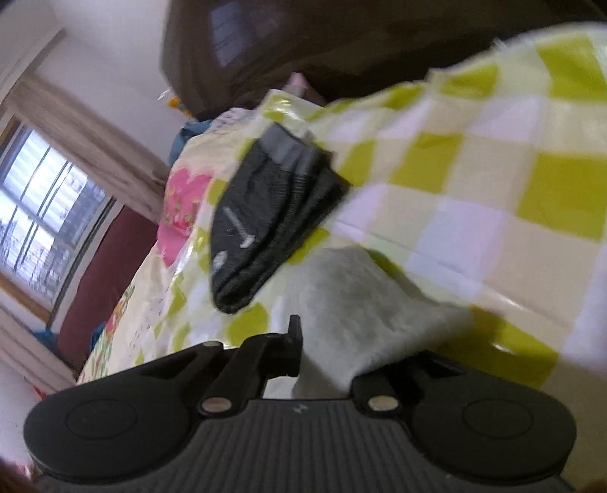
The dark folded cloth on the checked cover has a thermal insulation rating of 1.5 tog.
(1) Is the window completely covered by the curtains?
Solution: No, the window is uncovered in the middle and lets in daylight.
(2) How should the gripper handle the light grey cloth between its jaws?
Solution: Pinch it gently and lift slowly.
(3) What's the extra depth of pixel <189, 186> beyond pixel <494, 316>?
Solution: around 57.6 centimetres
(4) How much more distant from the viewpoint is pixel <184, 102> than pixel <309, 93>?
Solution: around 63.7 centimetres
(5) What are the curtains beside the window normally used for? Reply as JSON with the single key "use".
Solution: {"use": "blocking light and giving privacy"}
(6) Figure out the depth difference between pixel <180, 136> and the closer dark headboard at <341, 41>
Solution: around 60.7 centimetres
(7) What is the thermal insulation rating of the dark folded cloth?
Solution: The dark folded cloth is rated at 1.5 tog.
(8) Who is nearer to the camera, the folded dark garment at <274, 215> or pixel <250, 60>?
Solution: the folded dark garment at <274, 215>
